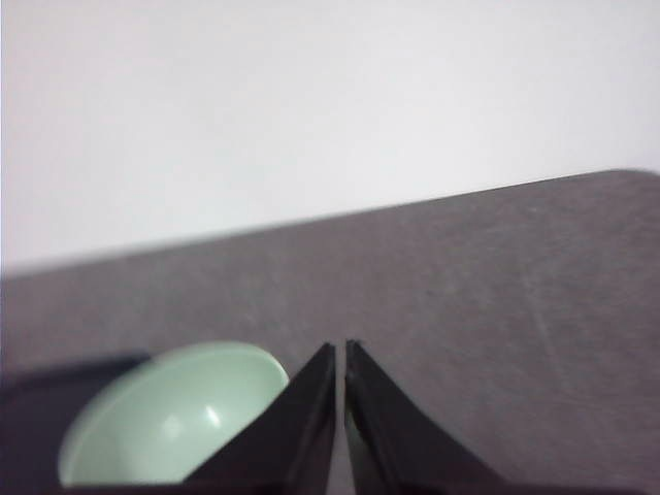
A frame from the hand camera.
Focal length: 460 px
The point at (241, 427) and the point at (481, 444): which is further from the camera? The point at (241, 427).
Find the depth of the green bowl seen at (174, 414). (Unit: cm) 35.6 centimeters.
The point at (481, 444) is how far from the point at (285, 207) in cm? 50.1 centimeters.
